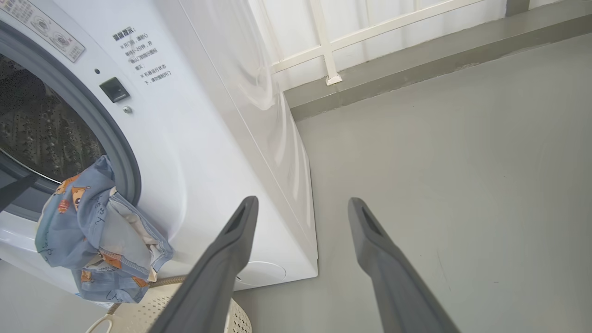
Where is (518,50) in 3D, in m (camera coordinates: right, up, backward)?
(0.824, 0.431, -0.789)

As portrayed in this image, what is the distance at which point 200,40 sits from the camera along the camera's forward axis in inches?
8.82

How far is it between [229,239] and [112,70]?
0.776ft

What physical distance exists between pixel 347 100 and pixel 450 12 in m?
0.557

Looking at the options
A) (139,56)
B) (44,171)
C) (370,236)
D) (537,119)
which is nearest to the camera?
(370,236)

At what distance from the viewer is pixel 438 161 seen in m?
0.576

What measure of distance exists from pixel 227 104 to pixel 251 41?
245 millimetres

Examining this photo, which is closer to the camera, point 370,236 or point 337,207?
point 370,236

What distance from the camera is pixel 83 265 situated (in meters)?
0.293

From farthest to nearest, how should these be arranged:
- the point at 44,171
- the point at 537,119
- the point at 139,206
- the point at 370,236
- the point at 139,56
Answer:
the point at 537,119, the point at 44,171, the point at 139,206, the point at 139,56, the point at 370,236

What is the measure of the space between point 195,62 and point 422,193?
0.525 m

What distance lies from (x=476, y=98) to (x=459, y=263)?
1.867ft

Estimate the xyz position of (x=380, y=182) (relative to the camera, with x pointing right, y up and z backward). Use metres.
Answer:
(0.224, -0.041, -0.592)

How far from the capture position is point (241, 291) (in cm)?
50.5

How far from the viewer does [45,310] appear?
0.683 m

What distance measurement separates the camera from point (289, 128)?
1.864 feet

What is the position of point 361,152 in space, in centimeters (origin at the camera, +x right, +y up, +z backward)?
(20.7, 4.3, -70.4)

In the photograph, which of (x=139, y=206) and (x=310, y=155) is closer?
(x=139, y=206)

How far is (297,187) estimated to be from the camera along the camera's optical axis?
0.467 metres

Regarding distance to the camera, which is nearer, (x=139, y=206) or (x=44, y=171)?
(x=139, y=206)

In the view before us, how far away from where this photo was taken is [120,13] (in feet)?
0.564

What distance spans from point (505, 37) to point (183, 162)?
3.697 ft

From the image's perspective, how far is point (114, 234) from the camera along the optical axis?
31.3 cm
